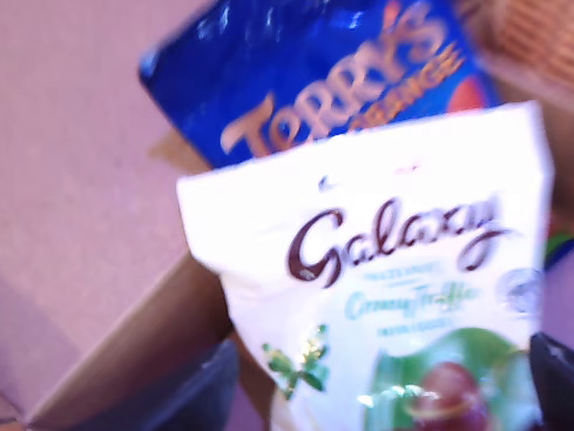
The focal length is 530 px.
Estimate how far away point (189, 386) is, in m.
0.11
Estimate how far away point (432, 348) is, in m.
0.16
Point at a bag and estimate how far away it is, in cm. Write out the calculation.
Location: (375, 255)
Edges: (247, 347), (540, 280)
Apparent span = sqrt((540 - 247)^2 + (347 - 280)^2) = 301 px
Actual span ≈ 9.4 cm
Depth = focal length * actual span / apparent span = 530 * 9.4 / 301 = 16.6 cm
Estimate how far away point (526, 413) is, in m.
0.16
